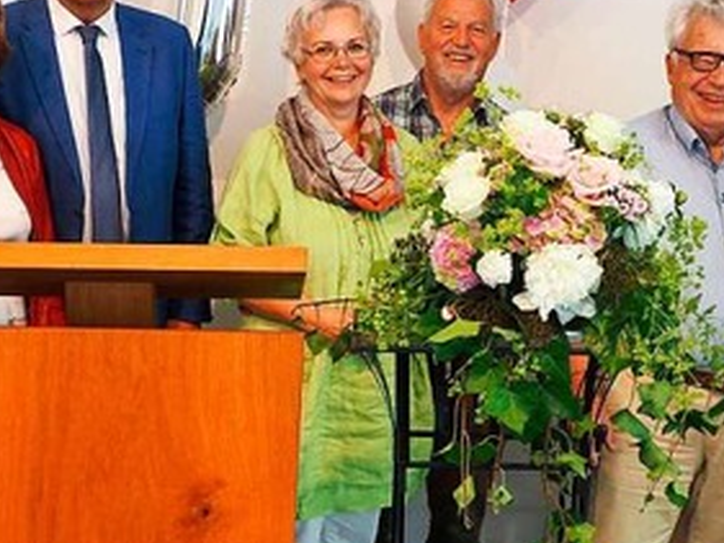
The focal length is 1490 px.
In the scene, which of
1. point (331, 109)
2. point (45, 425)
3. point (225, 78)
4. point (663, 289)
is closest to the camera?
point (45, 425)

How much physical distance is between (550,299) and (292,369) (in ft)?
1.35

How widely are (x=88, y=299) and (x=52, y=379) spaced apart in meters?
0.16

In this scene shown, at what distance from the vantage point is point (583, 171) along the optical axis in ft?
7.21

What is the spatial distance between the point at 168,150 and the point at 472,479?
46.0 inches

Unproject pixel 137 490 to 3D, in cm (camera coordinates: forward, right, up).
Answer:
(194, -30, -29)

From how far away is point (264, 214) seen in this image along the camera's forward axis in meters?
3.05

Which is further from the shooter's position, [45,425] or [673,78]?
[673,78]

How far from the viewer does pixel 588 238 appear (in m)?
2.18

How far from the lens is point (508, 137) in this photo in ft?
7.37

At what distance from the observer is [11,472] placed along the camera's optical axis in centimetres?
193

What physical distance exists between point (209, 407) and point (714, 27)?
1619 millimetres

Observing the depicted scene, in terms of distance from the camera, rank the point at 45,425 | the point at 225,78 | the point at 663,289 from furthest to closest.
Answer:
the point at 225,78 > the point at 663,289 > the point at 45,425

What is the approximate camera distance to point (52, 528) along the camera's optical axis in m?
1.95

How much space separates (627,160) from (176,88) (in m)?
1.21

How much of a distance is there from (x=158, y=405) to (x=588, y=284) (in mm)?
633

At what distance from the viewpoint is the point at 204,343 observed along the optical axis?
6.25 feet

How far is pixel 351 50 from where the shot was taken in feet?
10.1

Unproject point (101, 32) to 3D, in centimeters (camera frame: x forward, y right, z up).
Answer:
(314, -55, 51)

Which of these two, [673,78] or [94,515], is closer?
[94,515]

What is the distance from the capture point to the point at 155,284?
203 cm

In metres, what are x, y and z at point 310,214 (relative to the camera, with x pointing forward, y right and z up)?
(3.04, -0.11, 0.11)

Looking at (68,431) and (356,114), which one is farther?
(356,114)
